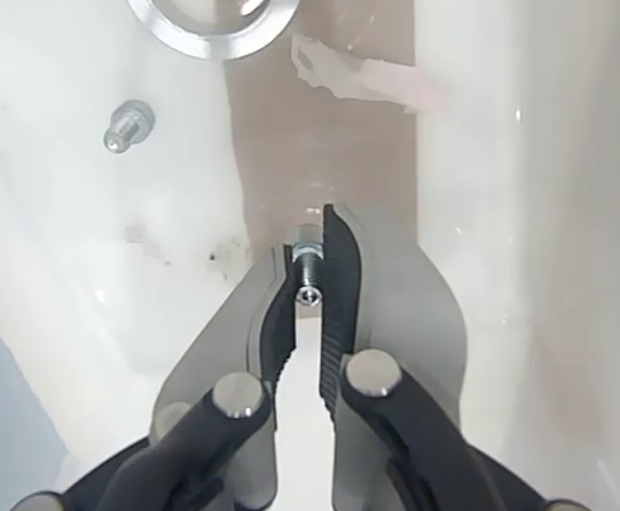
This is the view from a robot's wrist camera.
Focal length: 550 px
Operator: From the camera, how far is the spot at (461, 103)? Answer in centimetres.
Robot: 17.8 cm
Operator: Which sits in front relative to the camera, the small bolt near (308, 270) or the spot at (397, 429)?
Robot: the spot at (397, 429)
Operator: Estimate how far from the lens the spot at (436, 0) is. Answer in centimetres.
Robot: 15.9 cm
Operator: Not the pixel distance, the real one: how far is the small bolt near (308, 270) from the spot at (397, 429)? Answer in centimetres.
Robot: 4.9 cm
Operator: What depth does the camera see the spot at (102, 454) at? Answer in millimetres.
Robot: 269 mm
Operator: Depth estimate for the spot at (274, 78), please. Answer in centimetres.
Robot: 17.0 cm
